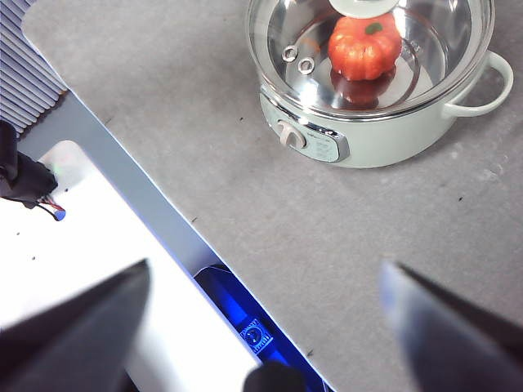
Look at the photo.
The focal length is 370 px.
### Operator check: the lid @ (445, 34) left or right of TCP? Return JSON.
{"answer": "right"}

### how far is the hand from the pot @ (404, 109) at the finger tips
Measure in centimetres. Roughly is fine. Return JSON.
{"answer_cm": 26}

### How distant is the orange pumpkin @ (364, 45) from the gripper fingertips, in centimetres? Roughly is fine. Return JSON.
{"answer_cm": 35}

